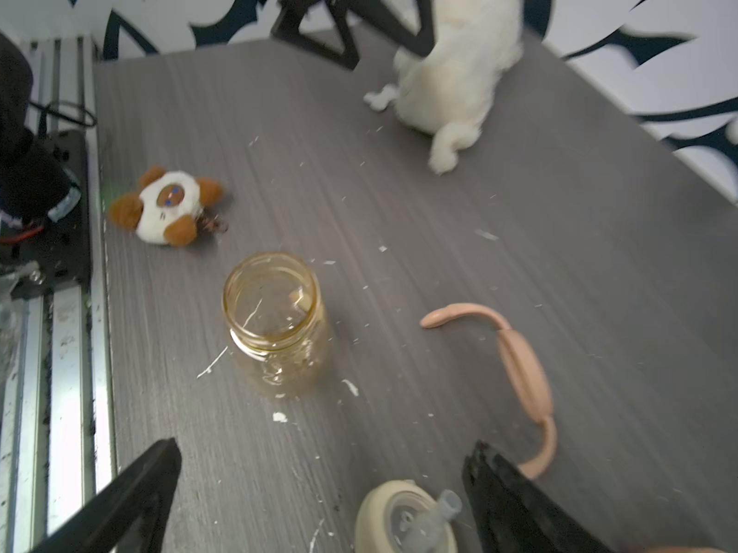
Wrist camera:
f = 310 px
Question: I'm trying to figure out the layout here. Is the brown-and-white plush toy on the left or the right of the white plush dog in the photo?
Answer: left

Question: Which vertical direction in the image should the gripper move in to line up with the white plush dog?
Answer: up

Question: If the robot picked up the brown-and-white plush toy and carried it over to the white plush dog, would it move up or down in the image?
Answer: up

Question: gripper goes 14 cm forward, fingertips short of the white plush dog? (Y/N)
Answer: Y

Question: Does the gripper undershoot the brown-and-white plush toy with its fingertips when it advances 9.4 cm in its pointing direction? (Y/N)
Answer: Y

